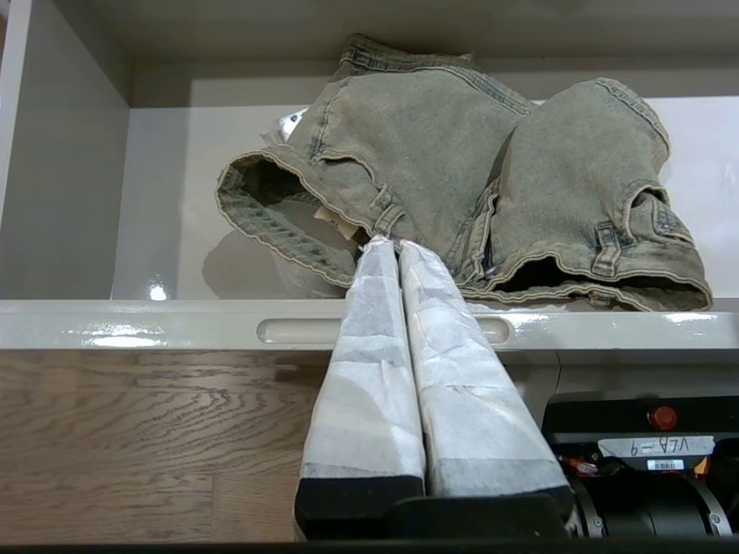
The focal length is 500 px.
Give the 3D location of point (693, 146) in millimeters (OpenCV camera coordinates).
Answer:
(318, -128, 502)

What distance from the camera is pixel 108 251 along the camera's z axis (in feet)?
1.47

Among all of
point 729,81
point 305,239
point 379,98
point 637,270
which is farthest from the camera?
point 729,81

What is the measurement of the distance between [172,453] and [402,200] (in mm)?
637

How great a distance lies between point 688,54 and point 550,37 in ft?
0.49

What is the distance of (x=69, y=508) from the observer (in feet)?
2.55

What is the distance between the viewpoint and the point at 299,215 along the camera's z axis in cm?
36.3

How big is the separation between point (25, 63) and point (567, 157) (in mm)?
394

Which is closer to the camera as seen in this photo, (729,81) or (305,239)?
(305,239)

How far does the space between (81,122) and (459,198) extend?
0.33 metres

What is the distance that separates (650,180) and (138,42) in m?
0.46

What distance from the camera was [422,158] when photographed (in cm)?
42.1

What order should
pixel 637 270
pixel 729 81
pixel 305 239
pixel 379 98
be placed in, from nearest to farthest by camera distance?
1. pixel 637 270
2. pixel 305 239
3. pixel 379 98
4. pixel 729 81

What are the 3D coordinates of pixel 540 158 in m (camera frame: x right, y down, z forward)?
(0.133, -0.092, 0.396)

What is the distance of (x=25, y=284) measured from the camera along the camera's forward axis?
347mm

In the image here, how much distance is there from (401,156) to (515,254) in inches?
5.15

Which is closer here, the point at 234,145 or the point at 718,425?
the point at 234,145

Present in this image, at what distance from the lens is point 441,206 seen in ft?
1.35

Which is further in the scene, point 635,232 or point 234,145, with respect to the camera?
point 234,145

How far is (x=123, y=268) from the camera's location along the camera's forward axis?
0.46 metres

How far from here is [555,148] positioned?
0.39m

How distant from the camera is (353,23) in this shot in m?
0.46

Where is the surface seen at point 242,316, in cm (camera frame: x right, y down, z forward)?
(-7.7, 2.4, 30.2)
